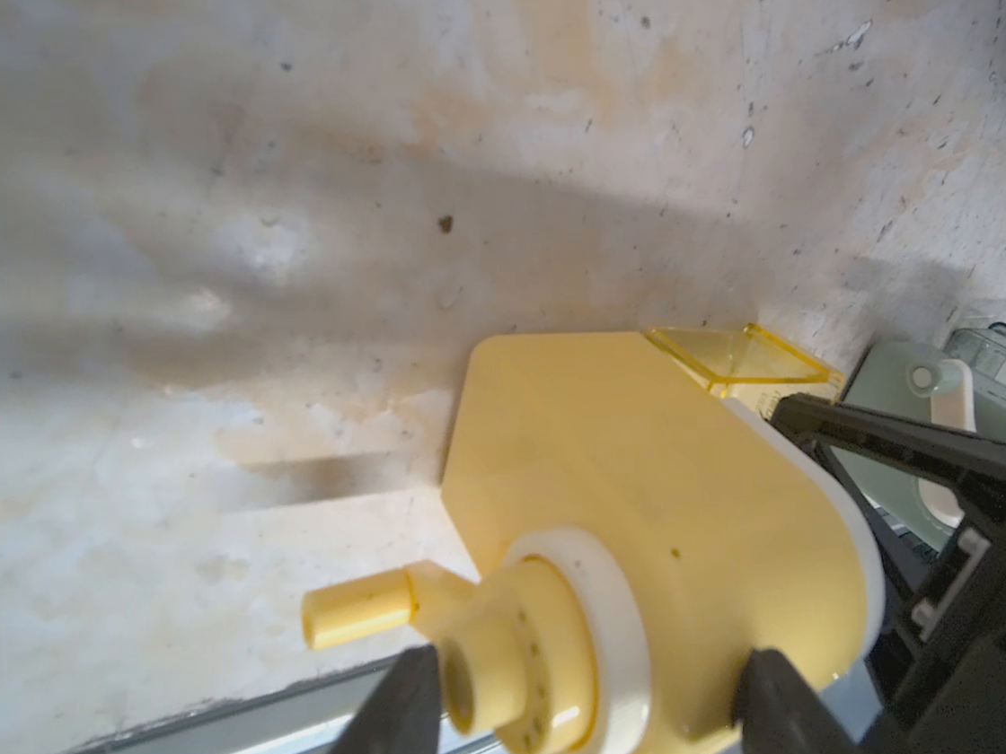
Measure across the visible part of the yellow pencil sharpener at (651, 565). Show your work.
Actual span ≈ 8.7 cm
Edges: (452, 429), (826, 685)
Span in pixels = √((826 − 452)² + (685 − 429)²) = 453 px
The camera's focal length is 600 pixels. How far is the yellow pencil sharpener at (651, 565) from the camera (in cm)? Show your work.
Depth = focal length × actual span ÷ span in pixels = 600 × 8.7 ÷ 453 = 11.5 cm
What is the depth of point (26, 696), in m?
0.12
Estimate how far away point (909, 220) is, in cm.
22.3
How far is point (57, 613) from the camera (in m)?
0.11
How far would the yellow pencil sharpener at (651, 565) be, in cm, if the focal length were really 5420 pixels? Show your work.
Depth = focal length × actual span ÷ span in pixels = 5420 × 8.7 ÷ 453 = 104.1 cm
